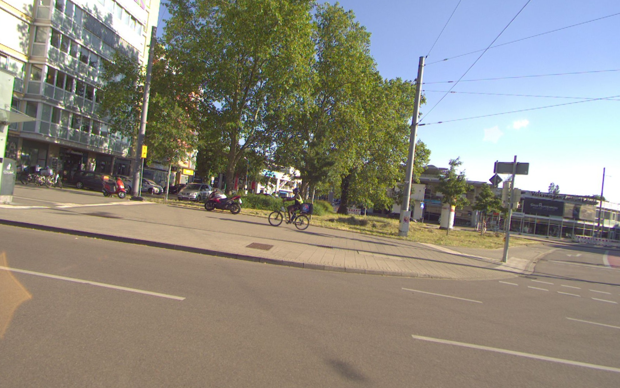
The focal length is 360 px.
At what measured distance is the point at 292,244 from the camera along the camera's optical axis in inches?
474

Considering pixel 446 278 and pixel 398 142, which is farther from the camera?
pixel 398 142

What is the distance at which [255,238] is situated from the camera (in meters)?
12.3

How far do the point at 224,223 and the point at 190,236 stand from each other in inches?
191

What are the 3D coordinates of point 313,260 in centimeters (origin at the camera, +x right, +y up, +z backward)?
(9, -159, -893)

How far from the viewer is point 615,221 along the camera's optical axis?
6460cm

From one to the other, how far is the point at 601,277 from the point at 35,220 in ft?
66.4

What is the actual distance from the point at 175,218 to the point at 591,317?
1362 cm

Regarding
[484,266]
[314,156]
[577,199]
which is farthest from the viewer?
[577,199]

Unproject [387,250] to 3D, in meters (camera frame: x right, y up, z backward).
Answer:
(3.00, -2.11, -14.00)

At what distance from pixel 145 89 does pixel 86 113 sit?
11.8 m

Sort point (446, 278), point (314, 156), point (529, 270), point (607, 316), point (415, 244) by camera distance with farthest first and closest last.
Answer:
1. point (314, 156)
2. point (415, 244)
3. point (529, 270)
4. point (446, 278)
5. point (607, 316)

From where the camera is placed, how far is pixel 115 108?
24.2 m

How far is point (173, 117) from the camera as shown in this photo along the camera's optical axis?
22163 millimetres

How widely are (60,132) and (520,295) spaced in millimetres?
32591

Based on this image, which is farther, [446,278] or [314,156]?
[314,156]

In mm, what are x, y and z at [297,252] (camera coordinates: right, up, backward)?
(-353, -1573, -10029)

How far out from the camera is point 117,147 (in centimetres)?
3550

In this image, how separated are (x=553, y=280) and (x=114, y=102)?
28259 mm

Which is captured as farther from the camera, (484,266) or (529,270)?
(529,270)

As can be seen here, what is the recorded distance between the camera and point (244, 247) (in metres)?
9.47

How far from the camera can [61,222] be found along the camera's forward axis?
377 inches

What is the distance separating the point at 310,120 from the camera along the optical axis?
3140 centimetres
